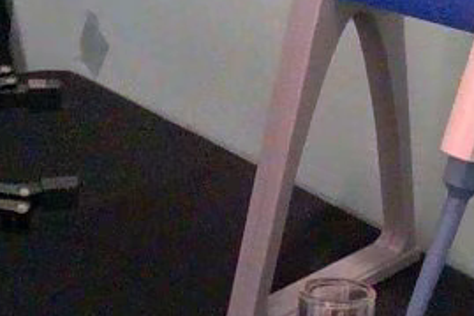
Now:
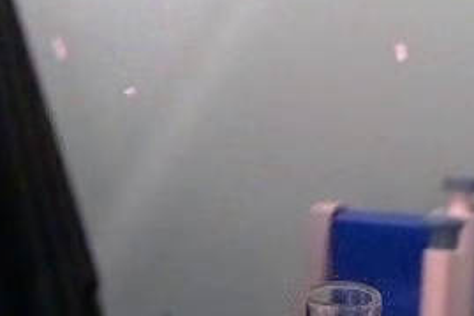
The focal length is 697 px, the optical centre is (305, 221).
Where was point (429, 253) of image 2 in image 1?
out of view
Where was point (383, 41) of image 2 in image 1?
out of view
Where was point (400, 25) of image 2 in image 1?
out of view
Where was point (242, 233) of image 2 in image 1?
out of view
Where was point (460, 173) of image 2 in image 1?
out of view
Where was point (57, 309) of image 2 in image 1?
out of view
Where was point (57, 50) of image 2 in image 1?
out of view
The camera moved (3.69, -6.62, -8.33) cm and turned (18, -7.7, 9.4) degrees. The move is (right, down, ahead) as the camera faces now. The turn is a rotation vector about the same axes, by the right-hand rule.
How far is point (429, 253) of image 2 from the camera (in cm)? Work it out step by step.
Match in image 1: out of view, so can't triangulate
Depth by eye ≈ 33.5 cm
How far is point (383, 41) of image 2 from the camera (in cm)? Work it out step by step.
Match in image 1: out of view, so can't triangulate
Depth by eye ≈ 51.4 cm
